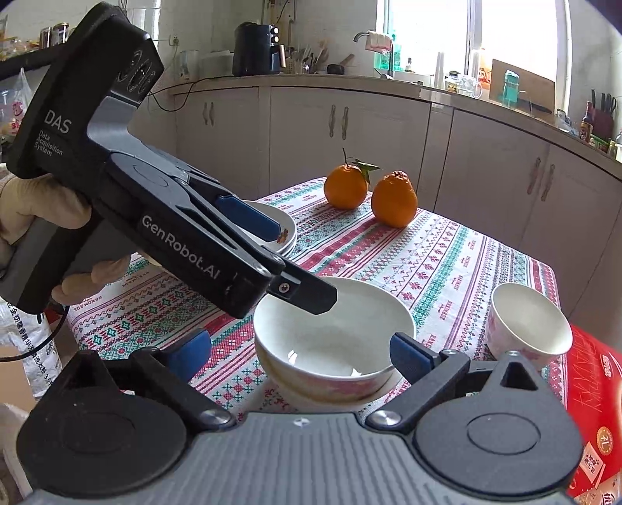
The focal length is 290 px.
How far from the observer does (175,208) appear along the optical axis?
9.1 cm

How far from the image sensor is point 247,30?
1.09 metres

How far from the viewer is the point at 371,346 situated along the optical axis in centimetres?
20.2

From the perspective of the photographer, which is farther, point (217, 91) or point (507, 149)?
point (217, 91)

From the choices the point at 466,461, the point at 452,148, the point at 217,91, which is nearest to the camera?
the point at 466,461

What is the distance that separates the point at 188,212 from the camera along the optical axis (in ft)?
0.32

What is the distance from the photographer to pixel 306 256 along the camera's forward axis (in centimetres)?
38.5

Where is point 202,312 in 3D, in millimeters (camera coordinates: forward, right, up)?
(288, -102, -47)

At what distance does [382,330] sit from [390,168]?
1.03 meters

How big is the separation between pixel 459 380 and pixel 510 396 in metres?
0.03

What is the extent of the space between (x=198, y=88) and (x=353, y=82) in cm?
100.7

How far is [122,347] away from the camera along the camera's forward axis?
0.23m

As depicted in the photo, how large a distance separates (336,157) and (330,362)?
113.5 centimetres

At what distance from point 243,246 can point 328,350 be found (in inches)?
5.14

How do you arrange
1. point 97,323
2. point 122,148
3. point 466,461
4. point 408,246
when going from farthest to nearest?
point 408,246 > point 97,323 > point 122,148 > point 466,461

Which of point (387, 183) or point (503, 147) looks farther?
point (503, 147)

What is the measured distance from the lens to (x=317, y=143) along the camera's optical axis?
121.1 cm

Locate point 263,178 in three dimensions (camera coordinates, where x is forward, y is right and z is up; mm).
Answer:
(1489, -200, 468)

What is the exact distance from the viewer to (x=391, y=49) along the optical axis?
109.3 cm

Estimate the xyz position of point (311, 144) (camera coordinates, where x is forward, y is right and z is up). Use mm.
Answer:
(1232, 47, 553)

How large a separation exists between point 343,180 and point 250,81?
1109 millimetres

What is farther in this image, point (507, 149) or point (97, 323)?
point (507, 149)

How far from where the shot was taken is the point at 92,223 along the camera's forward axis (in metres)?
0.11
